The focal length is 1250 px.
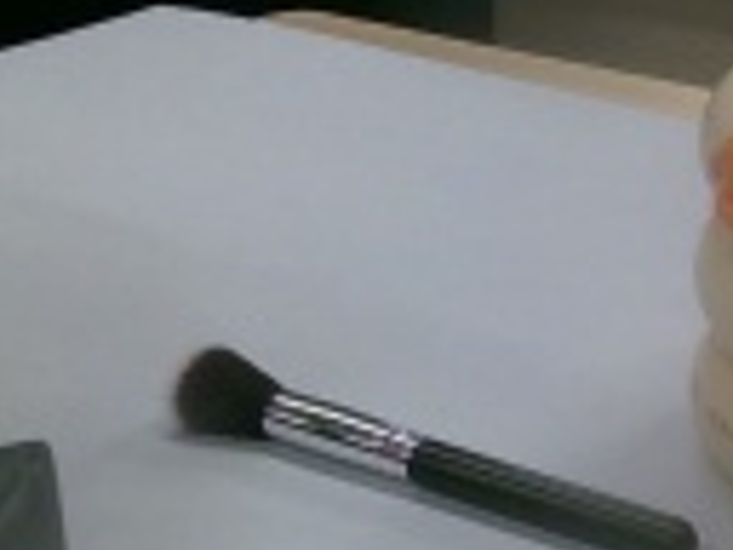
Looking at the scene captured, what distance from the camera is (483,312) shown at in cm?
38.9

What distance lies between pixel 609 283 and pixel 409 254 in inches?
2.81

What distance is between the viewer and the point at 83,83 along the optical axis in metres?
0.643

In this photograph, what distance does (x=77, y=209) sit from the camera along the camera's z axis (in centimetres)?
49.4

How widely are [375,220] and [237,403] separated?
14.6cm

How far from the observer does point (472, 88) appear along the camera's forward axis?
1.941 ft

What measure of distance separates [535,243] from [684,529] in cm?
18.2

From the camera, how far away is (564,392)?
13.46 inches

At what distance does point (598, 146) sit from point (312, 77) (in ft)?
0.557

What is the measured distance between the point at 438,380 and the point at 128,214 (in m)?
0.178

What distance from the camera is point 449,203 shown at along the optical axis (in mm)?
470

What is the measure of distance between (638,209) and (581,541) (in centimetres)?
20.1

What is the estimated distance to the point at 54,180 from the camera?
0.525 m

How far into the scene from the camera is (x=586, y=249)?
0.426m

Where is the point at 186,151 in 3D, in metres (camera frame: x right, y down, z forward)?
(-0.072, -0.050, 0.542)

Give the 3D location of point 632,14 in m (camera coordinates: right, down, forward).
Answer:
(0.385, -0.372, 1.784)

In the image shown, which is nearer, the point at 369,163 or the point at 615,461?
the point at 615,461

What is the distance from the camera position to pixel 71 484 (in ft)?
1.068

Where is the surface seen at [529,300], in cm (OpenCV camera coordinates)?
(5.3, 0.8, 39.4)
